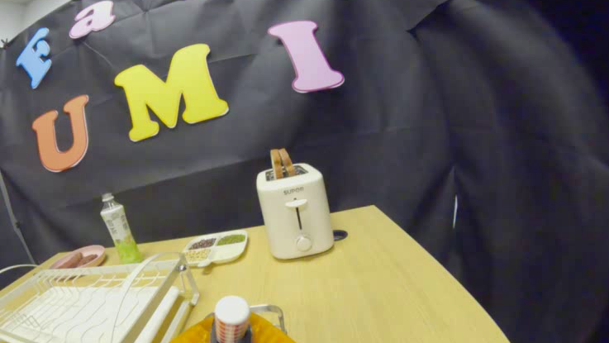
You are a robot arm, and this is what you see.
The toaster at (293, 209) appears at a camera distance of 45.5 cm.
Point (33, 285) appears at a camera distance of 28.7 cm.
Point (412, 155) appears at a camera distance of 77.5 cm.
The wooden tabletop at (398, 322) appears at a camera distance of 25.3 cm.
Point (206, 268) appears at a camera distance of 47.2 cm.
